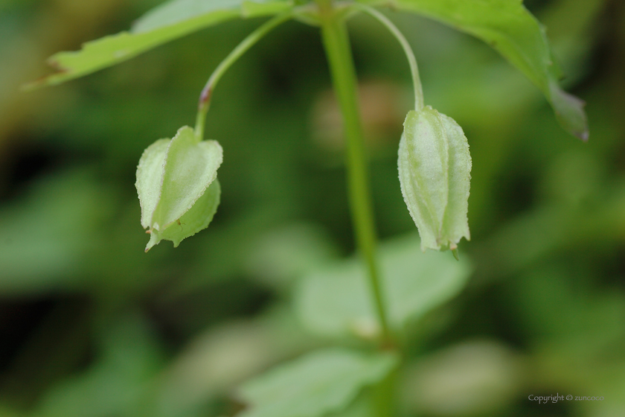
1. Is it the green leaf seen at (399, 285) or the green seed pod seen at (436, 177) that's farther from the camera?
the green leaf
